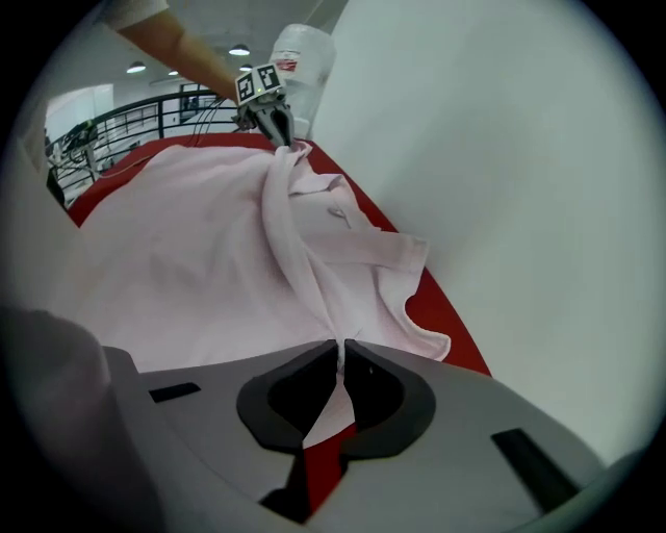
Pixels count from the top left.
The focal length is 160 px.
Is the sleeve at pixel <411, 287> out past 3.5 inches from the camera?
yes
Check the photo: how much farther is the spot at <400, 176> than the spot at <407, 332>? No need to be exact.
around 5 inches
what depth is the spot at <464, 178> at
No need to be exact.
around 8 inches
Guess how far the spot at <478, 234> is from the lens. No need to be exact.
around 7 inches
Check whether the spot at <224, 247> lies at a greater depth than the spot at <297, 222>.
no
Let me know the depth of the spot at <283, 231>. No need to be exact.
around 6 inches
